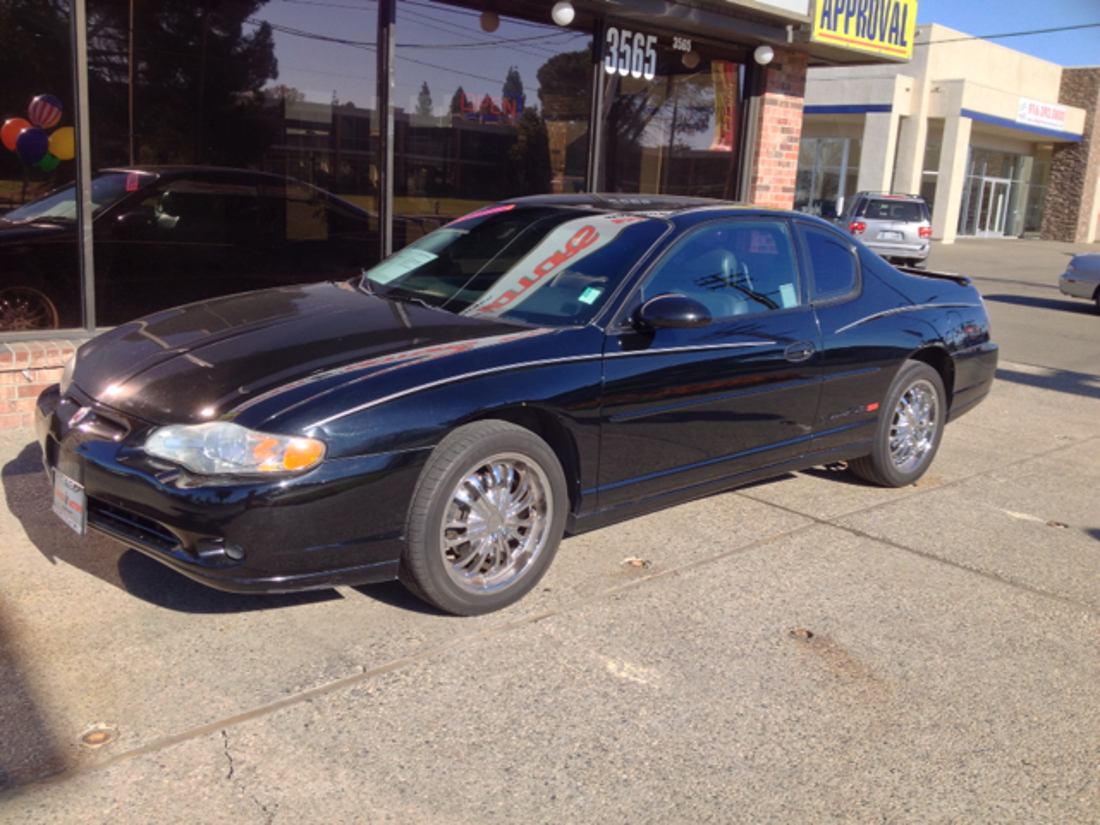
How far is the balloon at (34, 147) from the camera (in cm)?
699.2
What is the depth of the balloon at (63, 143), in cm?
687.9
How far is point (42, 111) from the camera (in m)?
6.953
